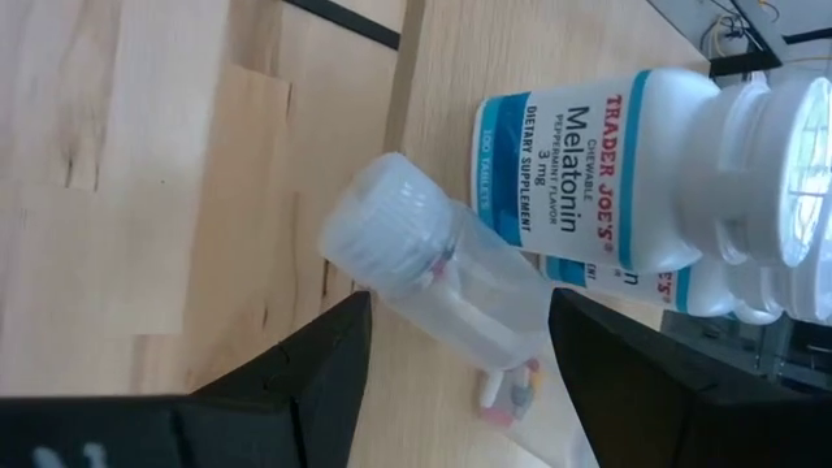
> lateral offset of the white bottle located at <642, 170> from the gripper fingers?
Should be 3.9 centimeters to the right.
